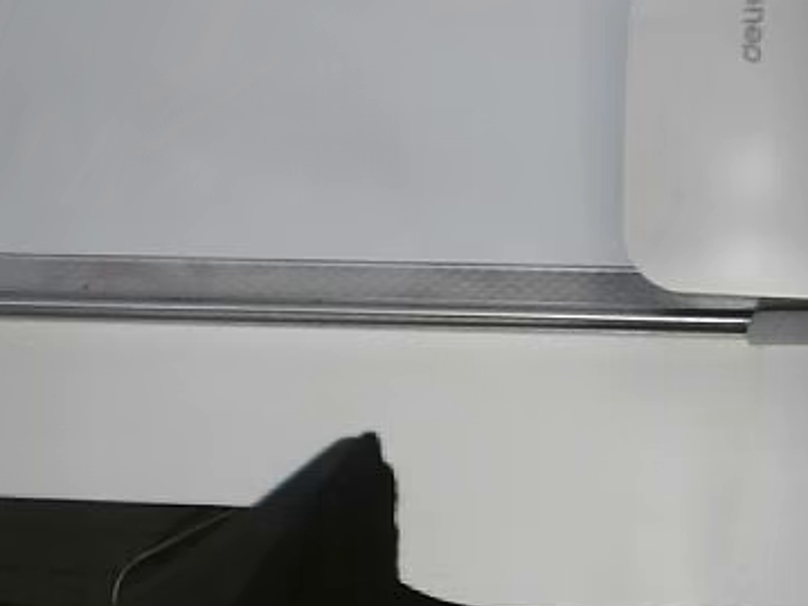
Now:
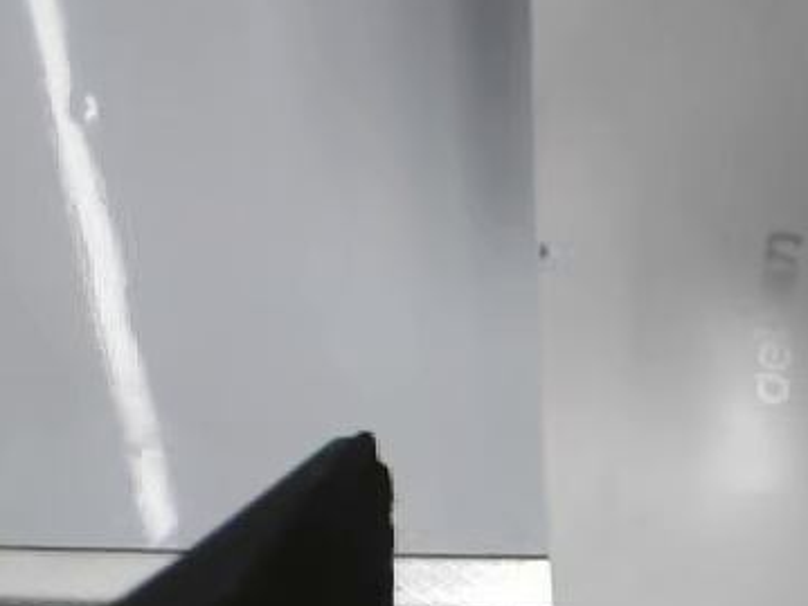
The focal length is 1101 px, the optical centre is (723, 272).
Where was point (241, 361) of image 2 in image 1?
[432, 152]
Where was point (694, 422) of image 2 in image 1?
[710, 76]
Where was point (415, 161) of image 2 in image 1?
[553, 27]
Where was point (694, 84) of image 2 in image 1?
out of view
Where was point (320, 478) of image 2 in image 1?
on the gripper
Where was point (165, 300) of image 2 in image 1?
[393, 114]
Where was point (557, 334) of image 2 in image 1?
[638, 31]
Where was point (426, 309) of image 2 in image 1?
[549, 116]
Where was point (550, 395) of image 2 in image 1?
[632, 67]
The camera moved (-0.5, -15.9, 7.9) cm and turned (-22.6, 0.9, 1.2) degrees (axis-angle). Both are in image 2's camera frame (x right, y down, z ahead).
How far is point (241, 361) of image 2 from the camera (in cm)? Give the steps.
Match in image 1: (432, 152)
Lens distortion: small
Corrected for the turn = (432, 152) rotated by (22.6, -0.9, -1.2) degrees = (365, -328)
Parallax in y = -328 - 361 = -689 px
Pixels from centre = -328 - 272 = -600 px
Depth = (focal length · move down - pixels from centre · move ahead) / parallax = (1101 · (-15.9) - (-600) · 7.9) / (-689) = (-17505.9 - (-4740)) / (-689) = -12765.9 / (-689) = 18.5 cm
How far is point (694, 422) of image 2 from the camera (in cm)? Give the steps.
Match in image 1: (710, 76)
Lens distortion: small
Corrected for the turn = (710, 76) rotated by (22.6, -0.9, -1.2) degrees = (679, -434)
Parallax in y = -434 - 422 = -856 px
Pixels from centre = -434 - 272 = -706 px
Depth = (focal length · move down - pixels from centre · move ahead) / parallax = (1101 · (-15.9) - (-706) · 7.9) / (-856) = (-17505.9 - (-5577.4)) / (-856) = -11928.5 / (-856) = 13.9 cm
